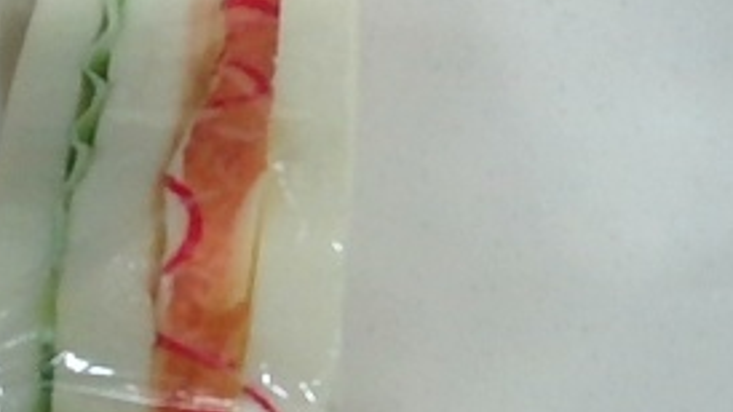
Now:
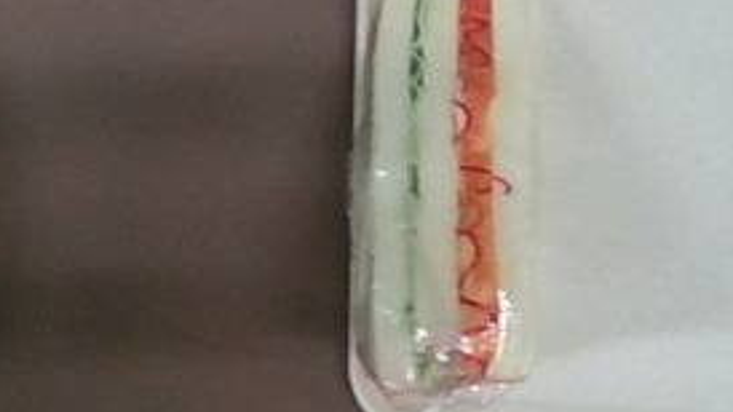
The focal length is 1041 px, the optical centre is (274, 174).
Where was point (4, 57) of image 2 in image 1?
out of view
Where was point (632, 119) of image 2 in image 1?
[518, 58]
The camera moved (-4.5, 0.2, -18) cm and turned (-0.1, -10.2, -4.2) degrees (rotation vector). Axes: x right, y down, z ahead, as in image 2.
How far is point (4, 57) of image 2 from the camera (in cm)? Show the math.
Match in image 1: out of view, so can't triangulate
Estimated depth ≈ 39.8 cm
